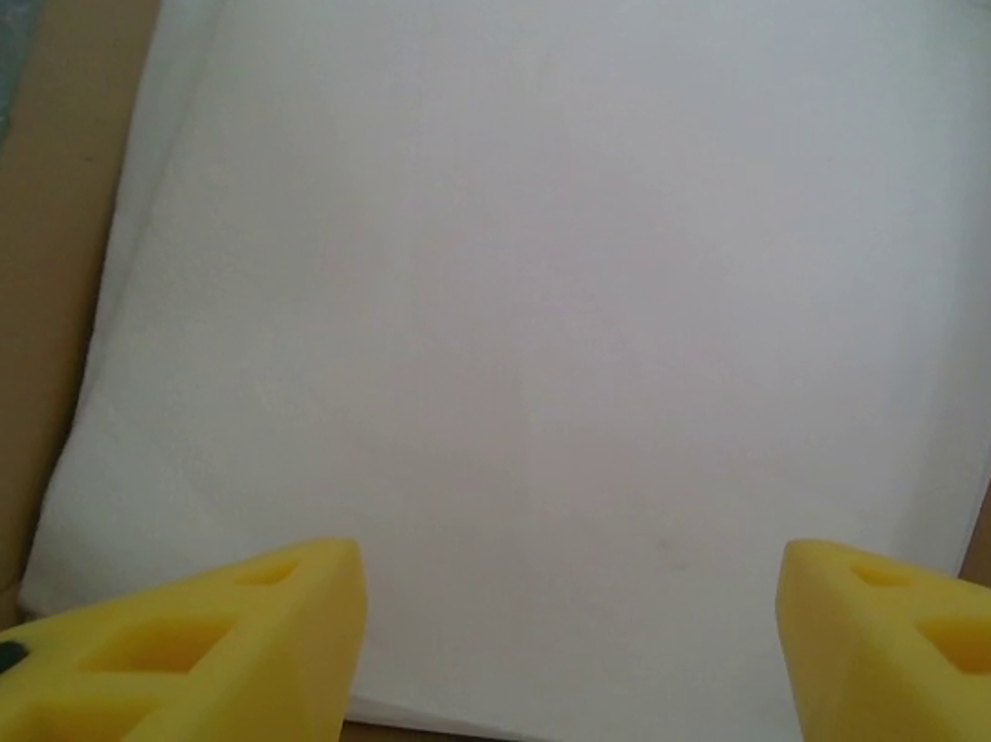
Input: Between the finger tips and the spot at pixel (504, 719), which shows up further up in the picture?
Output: the finger tips
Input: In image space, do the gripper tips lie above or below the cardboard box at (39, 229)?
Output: below
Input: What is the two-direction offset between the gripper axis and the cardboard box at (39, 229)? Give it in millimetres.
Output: left 83 mm, then up 34 mm
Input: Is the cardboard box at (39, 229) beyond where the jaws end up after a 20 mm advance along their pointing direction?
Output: yes
